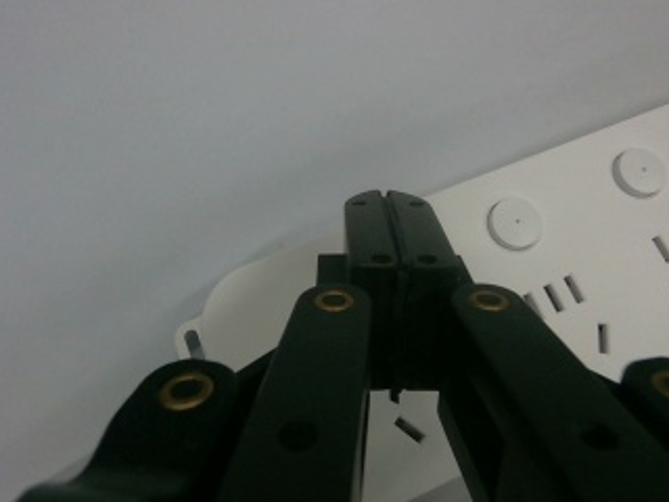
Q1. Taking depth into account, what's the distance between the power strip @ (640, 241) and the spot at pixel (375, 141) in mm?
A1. 92

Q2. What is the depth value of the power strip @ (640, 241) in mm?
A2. 125

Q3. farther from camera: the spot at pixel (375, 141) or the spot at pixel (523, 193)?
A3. spot at pixel (375, 141)

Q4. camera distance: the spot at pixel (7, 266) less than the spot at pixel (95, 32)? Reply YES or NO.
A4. YES

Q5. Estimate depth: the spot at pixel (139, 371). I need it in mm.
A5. 142

